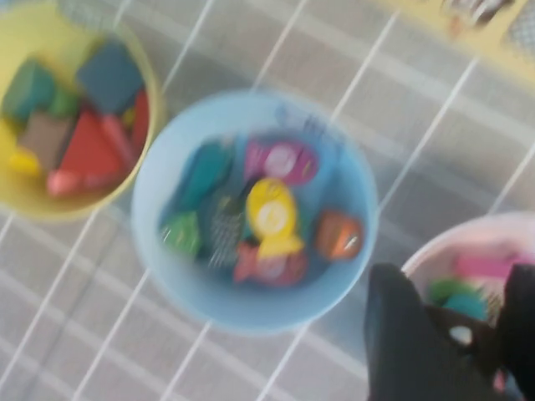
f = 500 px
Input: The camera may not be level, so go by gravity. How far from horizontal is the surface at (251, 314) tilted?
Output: about 75°
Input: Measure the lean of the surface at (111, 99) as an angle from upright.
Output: about 78°
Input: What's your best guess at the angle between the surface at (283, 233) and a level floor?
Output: about 20°
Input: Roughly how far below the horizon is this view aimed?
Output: about 78°
